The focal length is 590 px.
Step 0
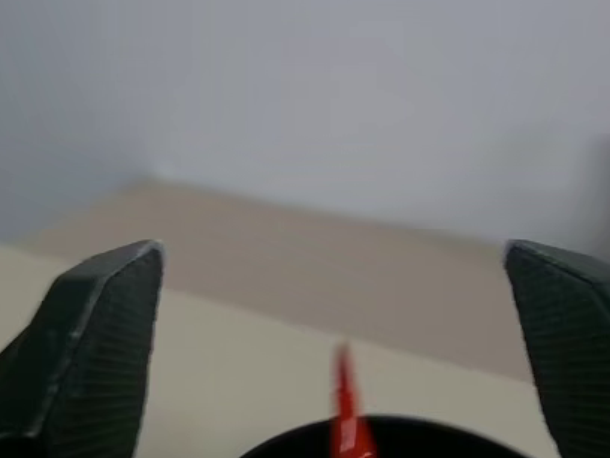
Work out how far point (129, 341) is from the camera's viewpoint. 0.082m.
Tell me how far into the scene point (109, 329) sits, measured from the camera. 0.074m.
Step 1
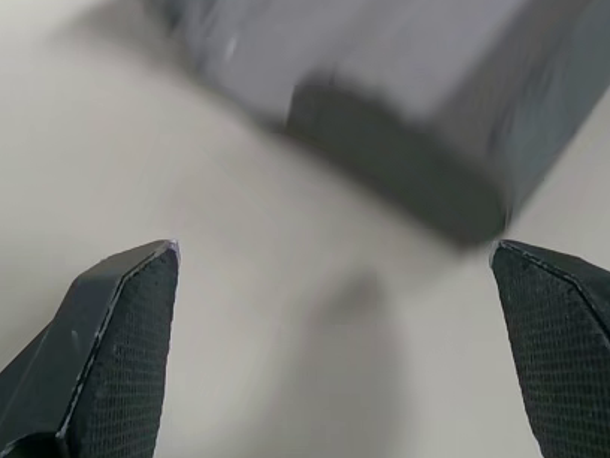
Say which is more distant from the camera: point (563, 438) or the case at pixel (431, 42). The case at pixel (431, 42).
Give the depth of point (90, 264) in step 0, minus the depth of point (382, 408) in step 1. -0.029m.
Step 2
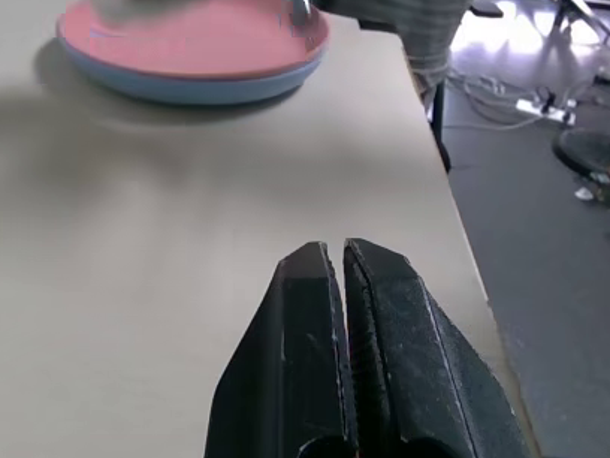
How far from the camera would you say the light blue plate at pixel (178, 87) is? 0.354m.
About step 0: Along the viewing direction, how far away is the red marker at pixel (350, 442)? 0.140m.
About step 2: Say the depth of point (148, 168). 0.313m.
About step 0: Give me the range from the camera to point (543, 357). 0.090m.
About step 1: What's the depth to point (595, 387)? 0.072m.
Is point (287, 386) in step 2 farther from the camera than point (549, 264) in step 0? Nope.
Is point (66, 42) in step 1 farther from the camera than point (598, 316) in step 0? Yep.
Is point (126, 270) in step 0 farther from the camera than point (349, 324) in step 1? Nope.
